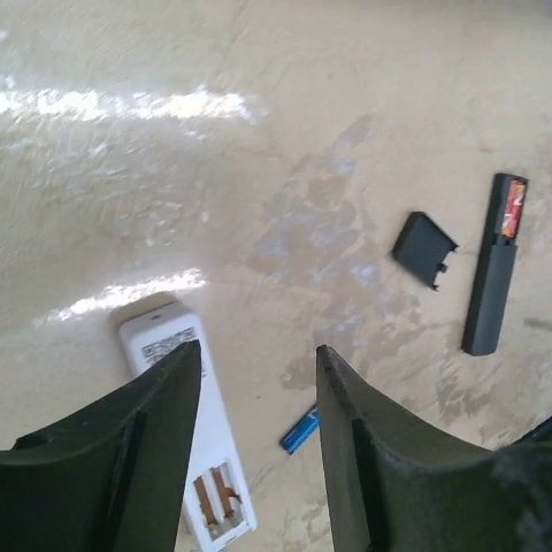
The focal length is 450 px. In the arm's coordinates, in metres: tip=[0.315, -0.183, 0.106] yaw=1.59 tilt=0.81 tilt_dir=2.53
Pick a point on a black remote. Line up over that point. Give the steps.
Black remote: pixel (491, 288)
Where the gripper would land: (167, 295)
Error right in the picture ~ 0.269 m
Error up in the picture ~ -0.027 m
Picture right, in the arm's axes = (cos(yaw), sin(yaw)) = (cos(1.59), sin(1.59)) = (-0.019, 1.000)
Picture up, in the arm's axes = (-sin(yaw), cos(yaw)) = (-1.000, -0.019)
Move = error right * picture right + error up * picture up = 0.269 * (-0.019, 1.000) + (-0.027) * (-1.000, -0.019) = (0.022, 0.270) m
Goal = tip + move = (0.315, -0.183) + (0.022, 0.270) = (0.337, 0.087) m
Length of the move = sqrt(0.022**2 + 0.270**2) = 0.271 m
Lined up to begin with (within 0.02 m)? 0.271 >= 0.02, so no
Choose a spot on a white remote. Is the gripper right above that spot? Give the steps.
White remote: pixel (213, 426)
Where the gripper would land: (167, 295)
Error right in the picture ~ 0.016 m
Error up in the picture ~ -0.068 m
Picture right, in the arm's axes = (cos(yaw), sin(yaw)) = (cos(1.59), sin(1.59)) = (-0.019, 1.000)
Picture up, in the arm's axes = (-sin(yaw), cos(yaw)) = (-1.000, -0.019)
Move = error right * picture right + error up * picture up = 0.016 * (-0.019, 1.000) + (-0.068) * (-1.000, -0.019) = (0.068, 0.017) m
Goal = tip + move = (0.315, -0.183) + (0.068, 0.017) = (0.383, -0.166) m
Length of the move = sqrt(0.068**2 + 0.017**2) = 0.070 m
Lined up (within 0.02 m)? 0.070 >= 0.02, so no
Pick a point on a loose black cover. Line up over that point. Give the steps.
Loose black cover: pixel (422, 247)
Where the gripper would land: (167, 295)
Error right in the picture ~ 0.182 m
Error up in the picture ~ 0.012 m
Picture right, in the arm's axes = (cos(yaw), sin(yaw)) = (cos(1.59), sin(1.59)) = (-0.019, 1.000)
Picture up, in the arm's axes = (-sin(yaw), cos(yaw)) = (-1.000, -0.019)
Move = error right * picture right + error up * picture up = 0.182 * (-0.019, 1.000) + 0.012 * (-1.000, -0.019) = (-0.015, 0.182) m
Goal = tip + move = (0.315, -0.183) + (-0.015, 0.182) = (0.300, -0.001) m
Length of the move = sqrt((-0.015)**2 + 0.182**2) = 0.183 m
Lined up to begin with (within 0.02 m)? 0.183 >= 0.02, so no
